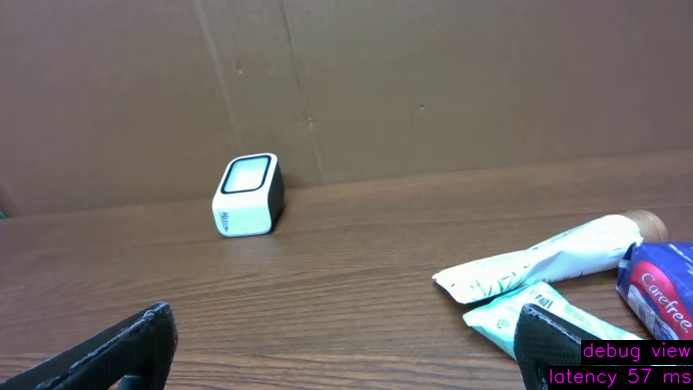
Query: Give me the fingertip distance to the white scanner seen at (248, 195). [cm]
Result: Approximately 44.8 centimetres
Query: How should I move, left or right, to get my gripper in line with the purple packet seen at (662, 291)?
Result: Right
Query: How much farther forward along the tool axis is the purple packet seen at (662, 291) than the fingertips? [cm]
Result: Approximately 12.6 centimetres
